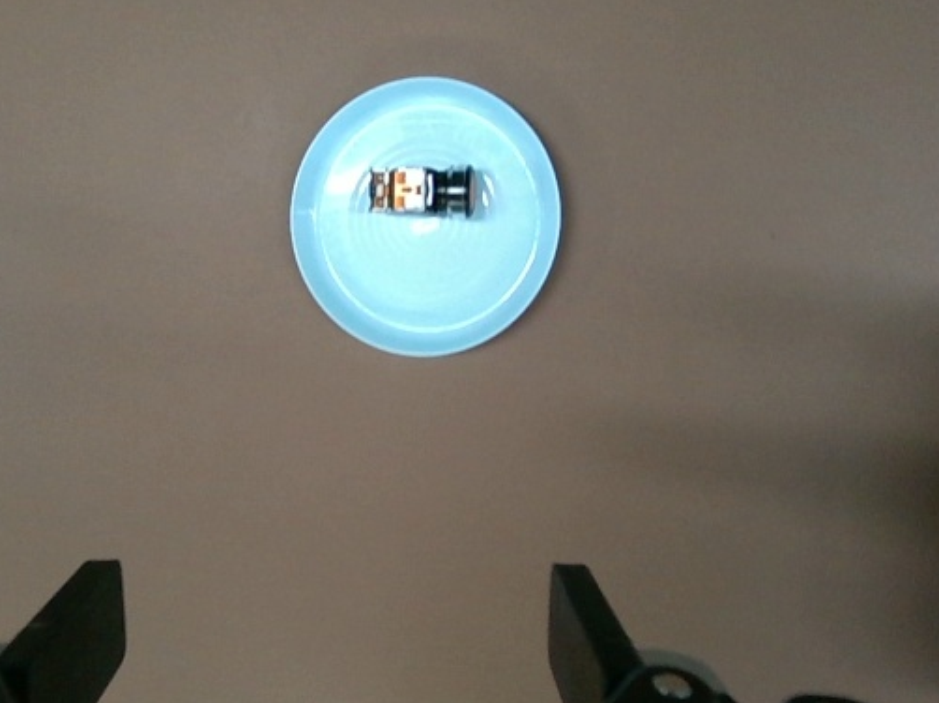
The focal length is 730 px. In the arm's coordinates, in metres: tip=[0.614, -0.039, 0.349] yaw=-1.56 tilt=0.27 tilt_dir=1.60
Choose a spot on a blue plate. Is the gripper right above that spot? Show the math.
Blue plate: at (419, 285)
Spot straight below the gripper: (501, 370)
Error right in the picture ≈ -0.056 m
Error up in the picture ≈ 0.061 m
Picture right, in the arm's axes = (cos(yaw), sin(yaw)) = (cos(-1.56), sin(-1.56)) = (0.011, -1.000)
Picture up, in the arm's axes = (-sin(yaw), cos(yaw)) = (1.000, 0.011)
Move = error right · picture right + error up · picture up = -0.056 · (0.011, -1.000) + 0.061 · (1.000, 0.011) = (0.060, 0.057) m
New position = tip + move = (0.614, -0.039) + (0.060, 0.057) = (0.674, 0.018) m
Distance to move = √(0.060² + 0.057²) = 0.083 m
Lined up (within 0.02 m)? 0.083 ≥ 0.02, so no
